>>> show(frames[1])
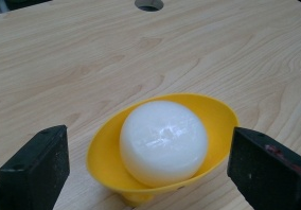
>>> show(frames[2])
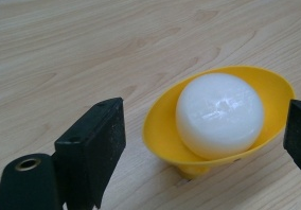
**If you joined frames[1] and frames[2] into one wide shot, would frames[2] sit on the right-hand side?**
no

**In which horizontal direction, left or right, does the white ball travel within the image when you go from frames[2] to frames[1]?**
left

